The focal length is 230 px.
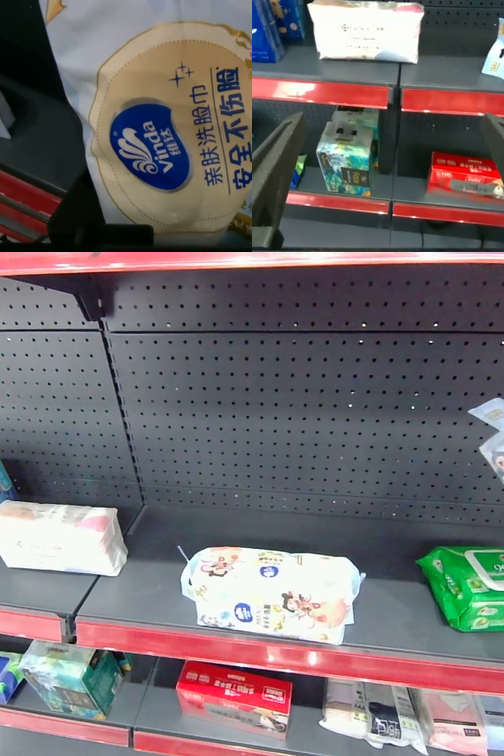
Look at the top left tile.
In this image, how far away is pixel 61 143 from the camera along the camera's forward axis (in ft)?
1.222

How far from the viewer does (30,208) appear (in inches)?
13.32

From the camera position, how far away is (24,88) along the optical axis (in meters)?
0.411

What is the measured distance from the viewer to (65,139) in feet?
1.237

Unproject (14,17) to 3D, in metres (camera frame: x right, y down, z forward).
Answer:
(-0.170, -0.168, 0.385)

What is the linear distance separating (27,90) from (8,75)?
0.045 m

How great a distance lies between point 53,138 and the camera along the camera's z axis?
14.75 inches

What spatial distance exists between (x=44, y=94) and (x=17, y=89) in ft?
0.140

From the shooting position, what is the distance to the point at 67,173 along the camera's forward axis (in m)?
0.352

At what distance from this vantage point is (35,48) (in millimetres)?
397

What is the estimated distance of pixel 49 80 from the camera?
16.14 inches

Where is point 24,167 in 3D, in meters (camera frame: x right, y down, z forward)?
(-0.140, 0.059, 0.348)

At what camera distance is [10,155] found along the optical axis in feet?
1.163

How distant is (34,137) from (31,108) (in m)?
0.052

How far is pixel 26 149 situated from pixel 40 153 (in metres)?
0.021

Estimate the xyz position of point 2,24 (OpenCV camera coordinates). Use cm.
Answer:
(-19.2, -16.1, 39.3)
